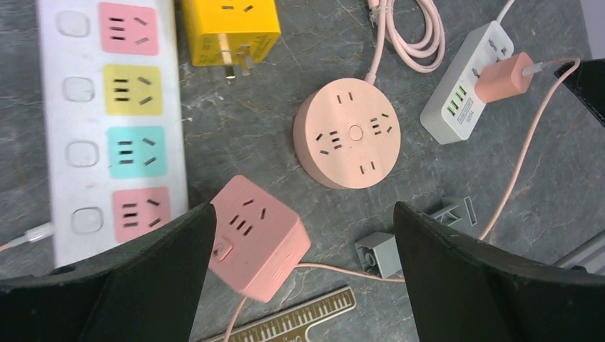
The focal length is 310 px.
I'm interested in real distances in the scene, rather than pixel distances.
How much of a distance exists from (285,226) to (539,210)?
1.338ft

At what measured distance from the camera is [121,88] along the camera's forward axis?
0.666 feet

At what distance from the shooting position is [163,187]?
0.689 ft

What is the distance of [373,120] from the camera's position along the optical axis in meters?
0.286

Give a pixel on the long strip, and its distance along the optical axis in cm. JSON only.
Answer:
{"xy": [50, 121], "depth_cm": 18.8}

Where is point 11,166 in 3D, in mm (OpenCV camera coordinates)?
(-195, -4, 202)

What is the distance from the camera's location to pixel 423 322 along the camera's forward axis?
112mm

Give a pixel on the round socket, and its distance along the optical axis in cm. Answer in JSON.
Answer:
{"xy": [347, 132], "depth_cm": 27.3}

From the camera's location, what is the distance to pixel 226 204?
0.673ft

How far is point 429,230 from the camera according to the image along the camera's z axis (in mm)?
106

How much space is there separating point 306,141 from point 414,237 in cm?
15.2

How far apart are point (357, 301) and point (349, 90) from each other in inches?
7.90

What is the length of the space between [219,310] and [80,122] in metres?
0.170

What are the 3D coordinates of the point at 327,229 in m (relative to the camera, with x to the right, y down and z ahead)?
(0.019, 0.054, 0.292)

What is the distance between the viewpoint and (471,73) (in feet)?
1.115

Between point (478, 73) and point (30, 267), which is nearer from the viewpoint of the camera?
point (30, 267)

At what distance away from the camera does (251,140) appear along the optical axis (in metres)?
0.267

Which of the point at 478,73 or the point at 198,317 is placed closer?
the point at 198,317
